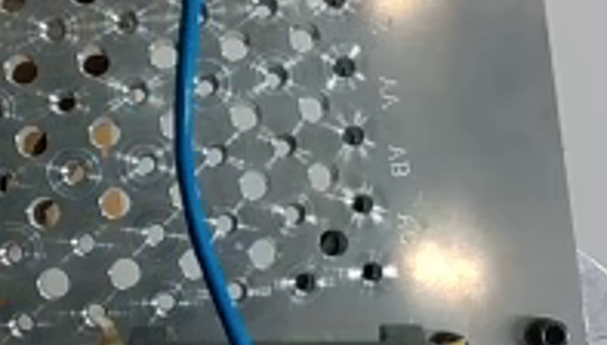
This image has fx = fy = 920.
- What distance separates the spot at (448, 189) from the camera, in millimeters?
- 273 millimeters
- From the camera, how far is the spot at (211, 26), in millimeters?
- 266 millimeters
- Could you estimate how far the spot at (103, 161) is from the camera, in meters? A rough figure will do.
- 0.26 meters
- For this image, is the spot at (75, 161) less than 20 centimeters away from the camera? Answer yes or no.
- No
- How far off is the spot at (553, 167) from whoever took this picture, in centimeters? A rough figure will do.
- 28 centimeters
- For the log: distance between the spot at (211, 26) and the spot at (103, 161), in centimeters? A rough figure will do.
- 5 centimeters
